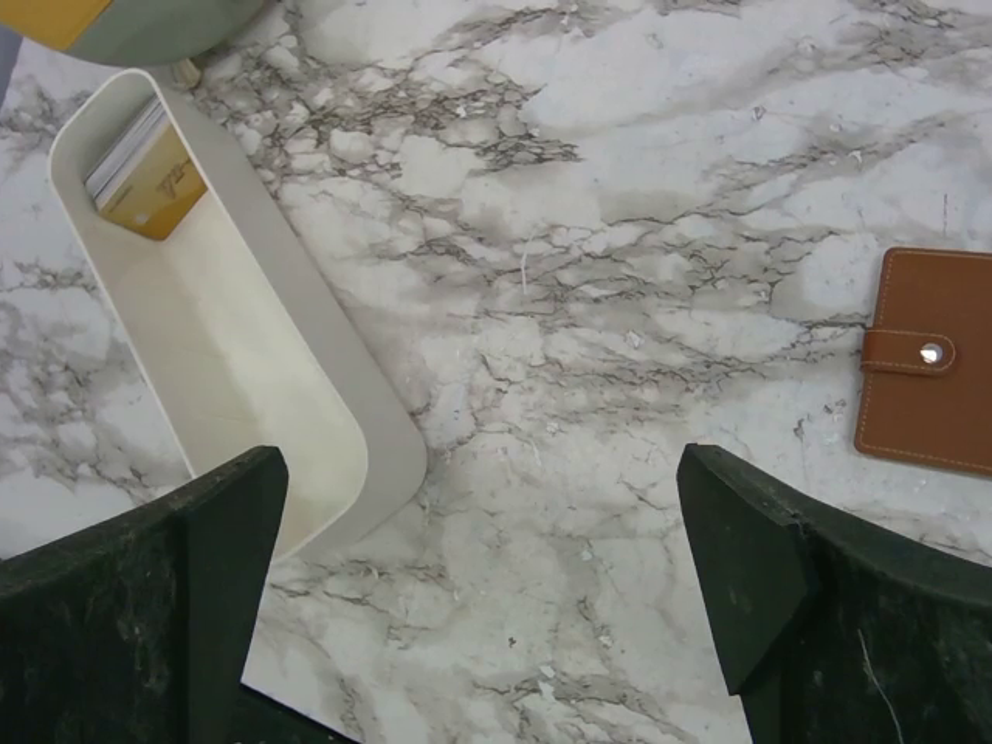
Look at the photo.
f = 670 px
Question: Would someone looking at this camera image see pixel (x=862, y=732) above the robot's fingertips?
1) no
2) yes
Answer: 1

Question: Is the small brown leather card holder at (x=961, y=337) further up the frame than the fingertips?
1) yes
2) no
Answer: 1

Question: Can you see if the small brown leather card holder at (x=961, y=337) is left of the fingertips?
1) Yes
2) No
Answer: 2

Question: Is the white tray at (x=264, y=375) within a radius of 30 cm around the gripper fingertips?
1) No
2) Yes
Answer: 1

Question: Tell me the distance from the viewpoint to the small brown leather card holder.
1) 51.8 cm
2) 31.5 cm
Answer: 2

